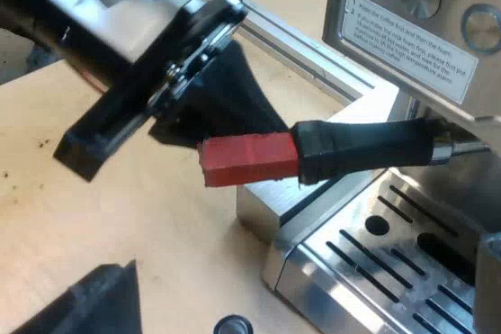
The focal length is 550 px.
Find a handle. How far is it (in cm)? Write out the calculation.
Position in the image: (360, 148)
Edge pixels: (339, 123), (347, 174)
Size in pixels = √((347 − 339)² + (174 − 123)²) = 52 px
True size ≈ 3.0 cm
Depth = focal length × true size ÷ size in pixels = 550 × 3.0 ÷ 52 = 31.7 cm
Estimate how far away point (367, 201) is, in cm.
43.3
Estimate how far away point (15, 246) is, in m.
0.444
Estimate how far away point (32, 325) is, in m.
0.078
